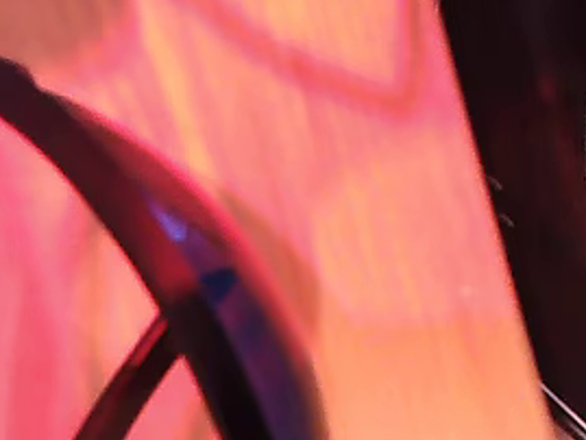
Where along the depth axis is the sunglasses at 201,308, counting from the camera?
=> 4.2 inches
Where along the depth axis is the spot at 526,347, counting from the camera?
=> 7.0 inches
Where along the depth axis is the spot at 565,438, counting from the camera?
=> 36.1 inches
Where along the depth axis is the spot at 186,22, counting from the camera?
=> 7.1 inches
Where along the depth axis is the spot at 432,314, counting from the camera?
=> 7.0 inches
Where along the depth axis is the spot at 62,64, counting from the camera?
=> 7.3 inches
